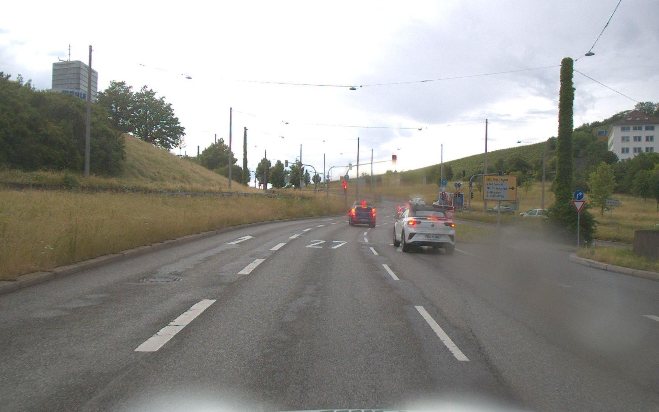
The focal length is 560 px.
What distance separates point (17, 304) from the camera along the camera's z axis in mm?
8083

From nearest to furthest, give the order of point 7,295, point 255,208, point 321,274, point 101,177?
point 7,295, point 321,274, point 255,208, point 101,177

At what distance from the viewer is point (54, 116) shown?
46202 millimetres

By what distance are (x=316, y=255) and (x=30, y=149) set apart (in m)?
32.4

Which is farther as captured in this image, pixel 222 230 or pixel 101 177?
pixel 101 177

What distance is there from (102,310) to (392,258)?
10.3 meters

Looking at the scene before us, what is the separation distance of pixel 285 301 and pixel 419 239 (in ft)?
33.1

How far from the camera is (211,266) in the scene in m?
13.1

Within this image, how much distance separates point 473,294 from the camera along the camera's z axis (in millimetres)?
10172

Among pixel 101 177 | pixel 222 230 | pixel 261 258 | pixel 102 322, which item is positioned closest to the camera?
pixel 102 322

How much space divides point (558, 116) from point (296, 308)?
3413 cm

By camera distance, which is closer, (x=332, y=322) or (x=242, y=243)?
(x=332, y=322)

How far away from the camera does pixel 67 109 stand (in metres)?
46.4

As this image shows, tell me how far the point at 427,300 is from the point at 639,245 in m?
12.2

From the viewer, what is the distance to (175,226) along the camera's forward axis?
1848cm

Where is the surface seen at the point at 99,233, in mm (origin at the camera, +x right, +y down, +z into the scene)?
(-5399, 608, 13140)

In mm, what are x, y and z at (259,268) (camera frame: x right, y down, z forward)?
(-1613, 1362, 12862)

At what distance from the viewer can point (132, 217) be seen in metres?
16.9

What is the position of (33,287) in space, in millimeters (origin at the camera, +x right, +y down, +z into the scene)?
(-5066, 1324, 9607)

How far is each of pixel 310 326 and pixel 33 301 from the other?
4441 millimetres

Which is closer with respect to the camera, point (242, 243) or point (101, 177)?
point (242, 243)

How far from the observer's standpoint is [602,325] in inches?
300

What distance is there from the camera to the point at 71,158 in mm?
45906
